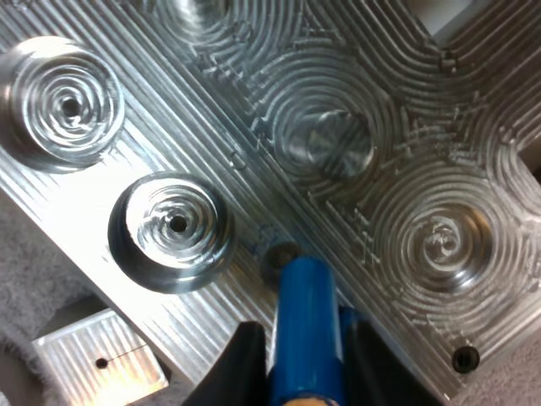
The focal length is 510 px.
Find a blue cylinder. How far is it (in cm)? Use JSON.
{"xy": [307, 370], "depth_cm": 10.0}
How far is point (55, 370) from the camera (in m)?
0.199
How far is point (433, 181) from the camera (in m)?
0.171
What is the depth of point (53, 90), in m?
0.159
